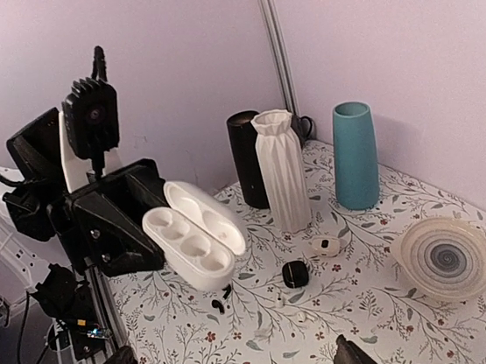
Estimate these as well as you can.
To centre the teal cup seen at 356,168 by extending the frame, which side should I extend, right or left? right
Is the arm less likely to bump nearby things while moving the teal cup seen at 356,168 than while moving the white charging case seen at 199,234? no
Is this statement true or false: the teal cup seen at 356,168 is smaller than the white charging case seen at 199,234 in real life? false
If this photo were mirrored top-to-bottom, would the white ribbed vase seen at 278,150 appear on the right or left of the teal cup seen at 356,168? left
